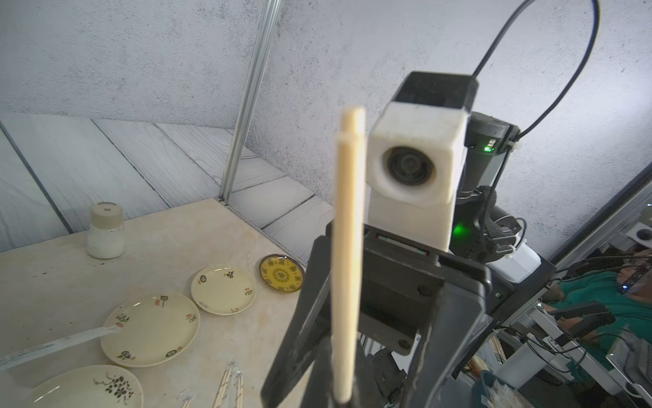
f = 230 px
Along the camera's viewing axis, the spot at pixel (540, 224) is 59.4 centimeters out.
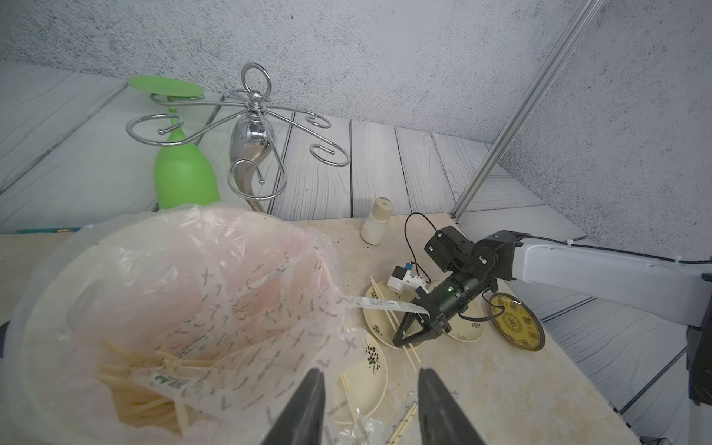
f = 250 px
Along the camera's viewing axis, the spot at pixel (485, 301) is 64.8 centimeters out.
